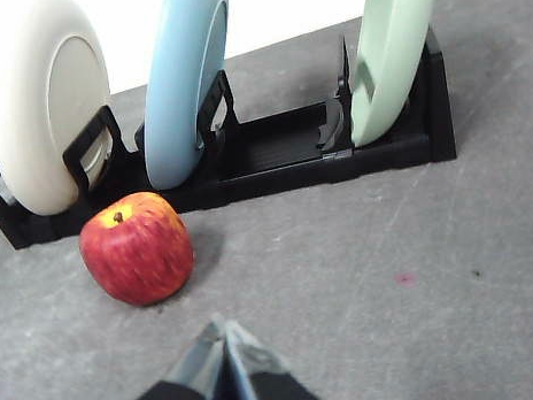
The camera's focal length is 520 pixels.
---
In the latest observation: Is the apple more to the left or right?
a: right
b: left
b
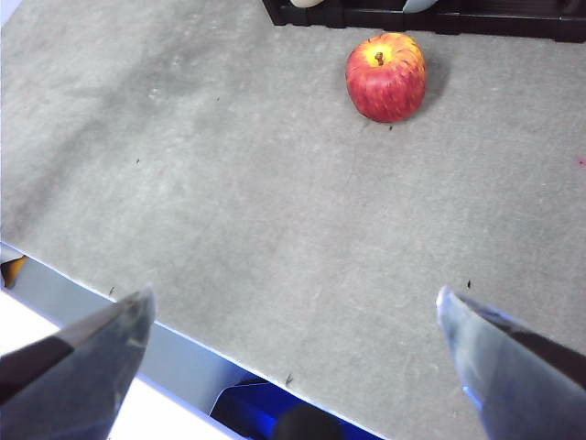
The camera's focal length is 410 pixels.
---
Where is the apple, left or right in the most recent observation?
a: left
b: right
b
